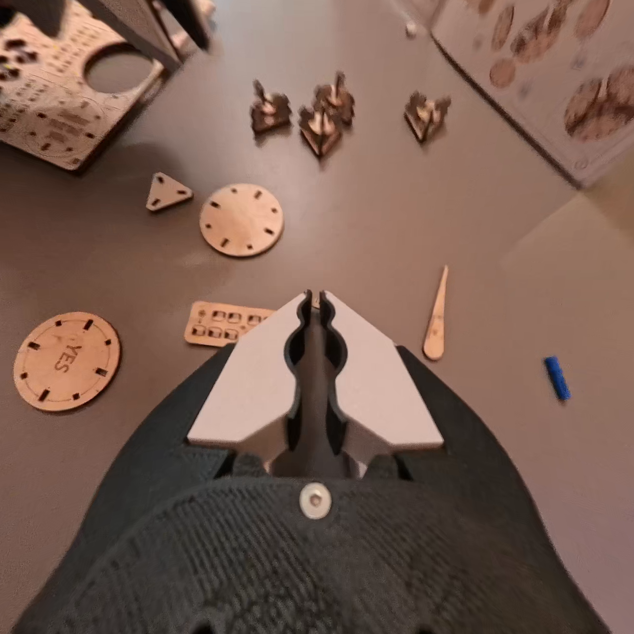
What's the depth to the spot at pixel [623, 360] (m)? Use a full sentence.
From the viewpoint of this photo, the spot at pixel [623, 360] is 0.161 m away.
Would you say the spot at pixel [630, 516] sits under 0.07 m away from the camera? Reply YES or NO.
NO.
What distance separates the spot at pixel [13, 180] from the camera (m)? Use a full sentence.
The spot at pixel [13, 180] appears at a camera distance of 0.174 m.
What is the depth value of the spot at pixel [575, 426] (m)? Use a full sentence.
In camera coordinates, the spot at pixel [575, 426] has a depth of 0.150 m.
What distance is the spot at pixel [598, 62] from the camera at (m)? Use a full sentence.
Relative to the camera, the spot at pixel [598, 62] sits at a depth of 0.163 m.
